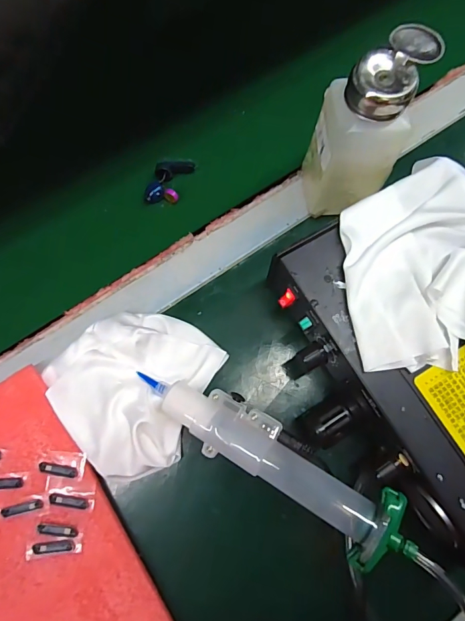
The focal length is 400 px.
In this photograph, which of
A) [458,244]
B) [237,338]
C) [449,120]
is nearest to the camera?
[458,244]

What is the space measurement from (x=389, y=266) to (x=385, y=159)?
0.078m

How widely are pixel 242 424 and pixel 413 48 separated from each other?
26.4 cm

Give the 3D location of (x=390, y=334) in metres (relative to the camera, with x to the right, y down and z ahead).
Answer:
(0.101, 0.015, 0.254)

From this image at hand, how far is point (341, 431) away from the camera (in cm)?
26.7

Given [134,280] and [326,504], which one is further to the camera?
[134,280]

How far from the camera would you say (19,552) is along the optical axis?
271mm

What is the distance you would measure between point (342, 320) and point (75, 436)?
0.667 feet

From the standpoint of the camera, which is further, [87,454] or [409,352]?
[87,454]

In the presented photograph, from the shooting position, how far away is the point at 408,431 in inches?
9.77

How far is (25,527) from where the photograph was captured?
10.82 inches

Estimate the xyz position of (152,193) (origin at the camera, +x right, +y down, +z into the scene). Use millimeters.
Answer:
(-69, -101, 343)

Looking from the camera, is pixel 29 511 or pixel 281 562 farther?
pixel 281 562

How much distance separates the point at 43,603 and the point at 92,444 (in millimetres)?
104

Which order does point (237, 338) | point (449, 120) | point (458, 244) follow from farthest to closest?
point (449, 120), point (237, 338), point (458, 244)

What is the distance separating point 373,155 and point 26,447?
322 mm

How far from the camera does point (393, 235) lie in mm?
270

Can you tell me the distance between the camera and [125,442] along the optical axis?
0.282 metres

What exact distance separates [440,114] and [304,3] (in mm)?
590

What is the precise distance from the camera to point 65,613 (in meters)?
0.262

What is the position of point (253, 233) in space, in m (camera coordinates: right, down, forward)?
(0.019, -0.066, 0.343)

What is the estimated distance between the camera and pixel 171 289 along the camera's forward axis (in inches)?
13.00

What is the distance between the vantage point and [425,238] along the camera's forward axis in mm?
277
